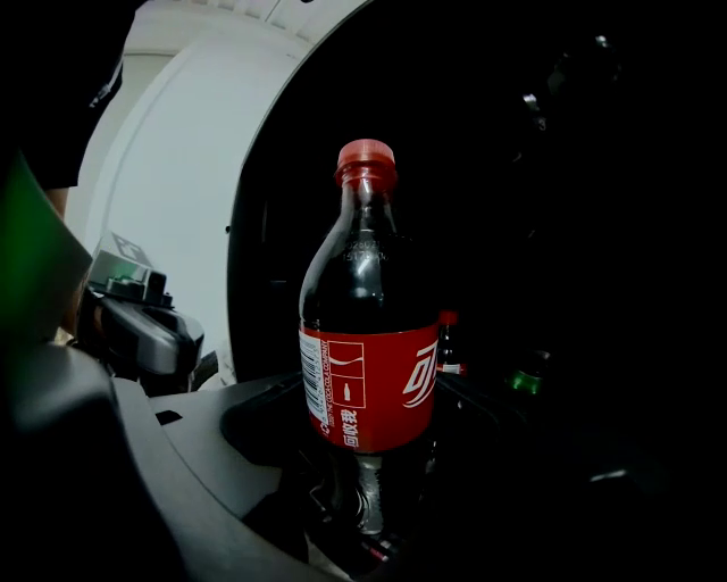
Question: What depth would a depth sensor at the camera report for the surface at (408, 425)? In centimeters, please.
Answer: 6.0 cm

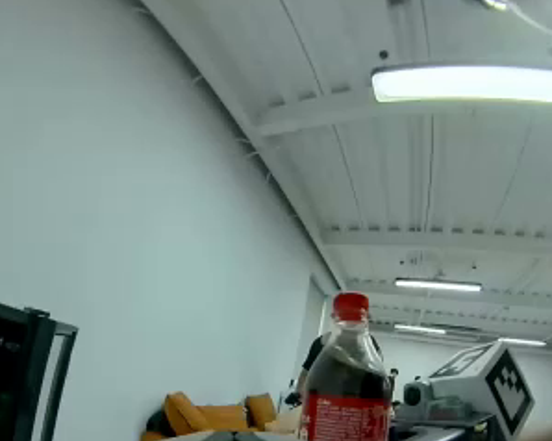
Question: What depth would a depth sensor at the camera report for the surface at (167, 419)? In centimeters, please.
Answer: 115.2 cm

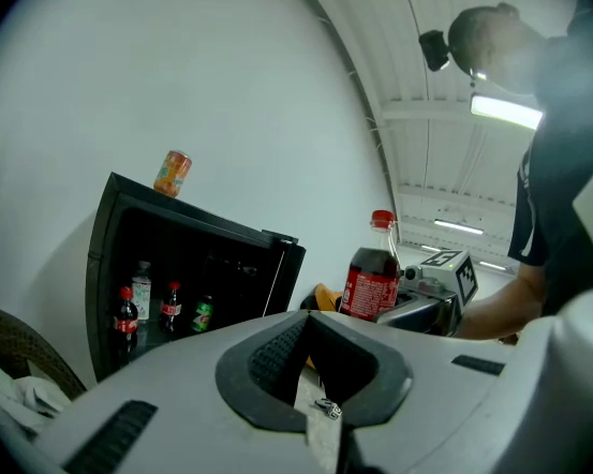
Question: What depth would a depth sensor at the camera report for the surface at (401, 150)? In centimeters, please.
Answer: 195.8 cm

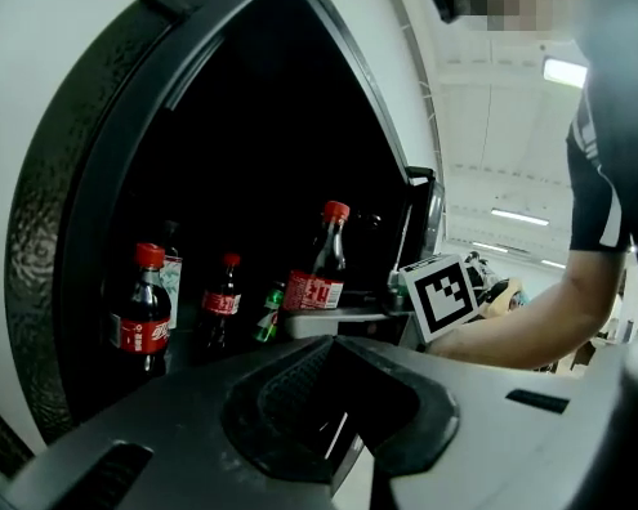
Question: What depth would a depth sensor at the camera report for the surface at (456, 174)? In centimeters, please.
Answer: 271.2 cm

